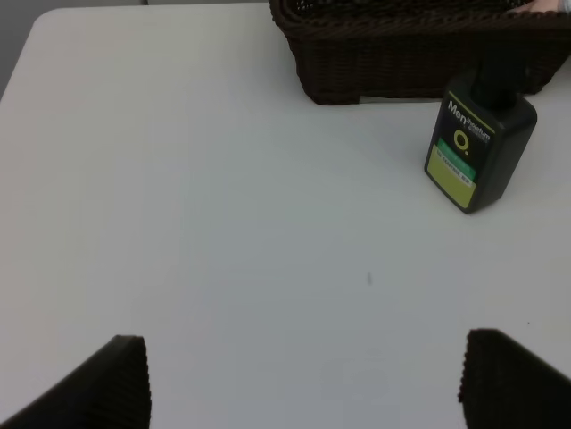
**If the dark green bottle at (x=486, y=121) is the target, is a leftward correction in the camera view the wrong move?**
yes

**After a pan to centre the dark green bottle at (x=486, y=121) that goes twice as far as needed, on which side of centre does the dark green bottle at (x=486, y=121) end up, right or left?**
left

